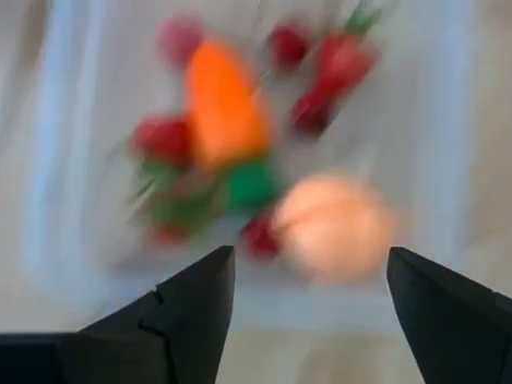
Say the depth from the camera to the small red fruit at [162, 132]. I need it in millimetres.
Approximately 179 mm.
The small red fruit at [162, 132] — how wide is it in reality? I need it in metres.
0.028 m wide.
